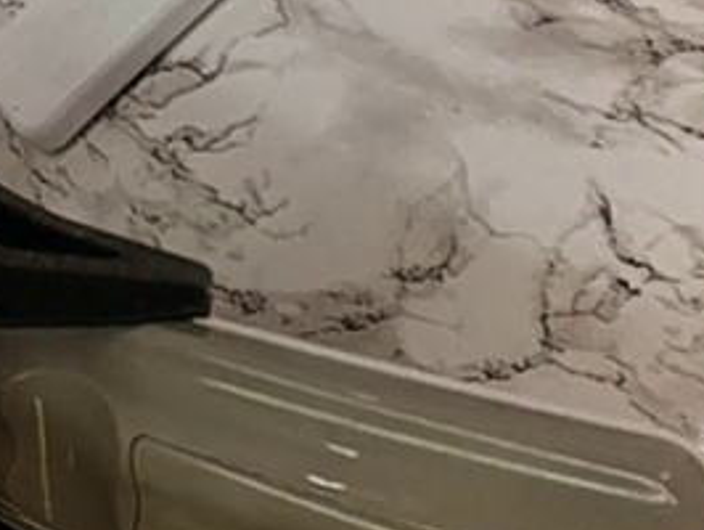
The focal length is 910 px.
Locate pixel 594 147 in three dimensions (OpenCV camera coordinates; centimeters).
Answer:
(6.6, -3.1, 24.0)

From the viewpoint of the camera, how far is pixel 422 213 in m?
0.248

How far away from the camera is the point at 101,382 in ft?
0.432

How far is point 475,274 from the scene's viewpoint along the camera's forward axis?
238 millimetres

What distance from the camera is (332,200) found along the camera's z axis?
257mm

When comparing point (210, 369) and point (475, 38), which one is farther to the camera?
point (475, 38)

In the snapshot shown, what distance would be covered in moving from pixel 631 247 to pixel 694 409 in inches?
1.76

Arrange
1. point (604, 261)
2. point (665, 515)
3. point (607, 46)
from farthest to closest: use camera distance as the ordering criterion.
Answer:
point (607, 46)
point (604, 261)
point (665, 515)

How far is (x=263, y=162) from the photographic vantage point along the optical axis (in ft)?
0.881

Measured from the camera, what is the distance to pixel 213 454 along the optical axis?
12.3cm

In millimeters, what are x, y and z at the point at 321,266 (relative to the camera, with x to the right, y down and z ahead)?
(-8, 0, 251)

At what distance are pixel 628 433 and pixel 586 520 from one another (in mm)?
12

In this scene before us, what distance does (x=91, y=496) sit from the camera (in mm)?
135

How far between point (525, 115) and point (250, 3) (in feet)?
0.337

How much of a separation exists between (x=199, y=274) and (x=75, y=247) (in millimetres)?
21

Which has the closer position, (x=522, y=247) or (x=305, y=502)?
(x=305, y=502)

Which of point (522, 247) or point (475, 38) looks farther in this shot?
point (475, 38)

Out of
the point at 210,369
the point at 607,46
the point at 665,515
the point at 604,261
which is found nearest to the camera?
the point at 665,515

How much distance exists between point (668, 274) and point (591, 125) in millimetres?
47

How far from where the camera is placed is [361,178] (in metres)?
0.257

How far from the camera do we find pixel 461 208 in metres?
0.245

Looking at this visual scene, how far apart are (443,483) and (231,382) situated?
3.3 cm

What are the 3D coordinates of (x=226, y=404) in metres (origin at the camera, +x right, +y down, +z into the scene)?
(-0.017, 0.019, 0.123)
